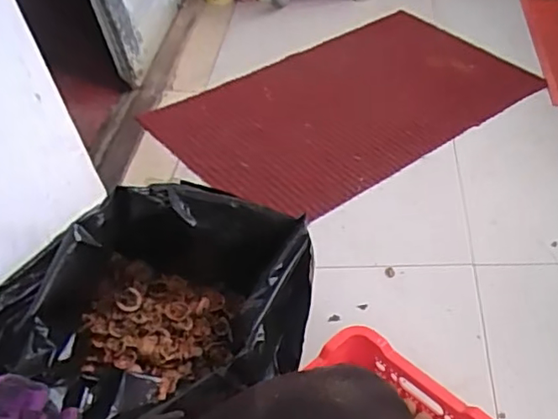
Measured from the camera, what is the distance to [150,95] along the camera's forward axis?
1.55m

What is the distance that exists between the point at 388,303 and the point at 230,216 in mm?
378

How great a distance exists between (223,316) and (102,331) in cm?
14.4

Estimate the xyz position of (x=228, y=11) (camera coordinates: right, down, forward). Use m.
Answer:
(-0.123, -0.589, 1.918)

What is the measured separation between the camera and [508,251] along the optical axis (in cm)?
98.4

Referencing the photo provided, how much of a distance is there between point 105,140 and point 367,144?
61.7cm

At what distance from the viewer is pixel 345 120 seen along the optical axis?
1333 mm

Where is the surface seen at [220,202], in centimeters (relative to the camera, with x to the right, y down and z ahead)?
(-5.9, -0.4, 69.7)

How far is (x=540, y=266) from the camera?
945 mm

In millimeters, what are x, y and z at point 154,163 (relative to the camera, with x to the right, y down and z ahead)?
(-250, -89, 1361)

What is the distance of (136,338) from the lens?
75.4 centimetres

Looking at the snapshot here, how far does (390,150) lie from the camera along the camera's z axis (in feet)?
4.12

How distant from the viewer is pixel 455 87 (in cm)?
137.4

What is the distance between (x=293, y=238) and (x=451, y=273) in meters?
0.41

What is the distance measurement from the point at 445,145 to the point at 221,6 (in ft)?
3.15

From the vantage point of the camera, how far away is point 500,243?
1.00 m

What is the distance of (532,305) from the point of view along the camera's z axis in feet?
2.91
